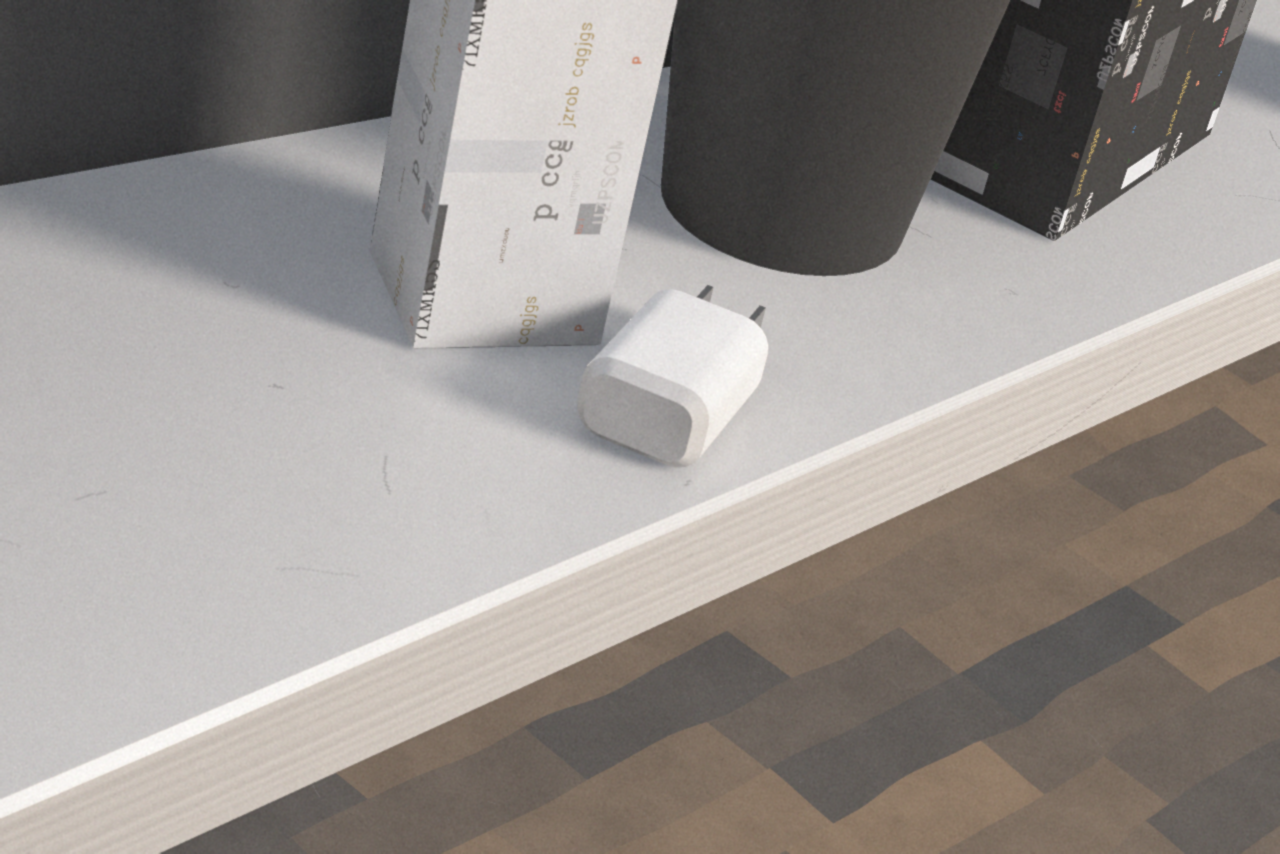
**Question:** Which has the larger depth value, pixel (939, 154) or pixel (47, 606)?
**Answer:** pixel (939, 154)

**Question:** Which one is closer to the lens, pixel (517, 17) or pixel (1155, 51), in this image?
**Answer:** pixel (517, 17)

**Question:** Looking at this photo, is the plug @ (673, 376) farther from the camera than pixel (1165, 489)? Answer yes or no.
**Answer:** no

**Question:** Estimate the distance from the camera to pixel (160, 275).
**Answer:** 607 mm

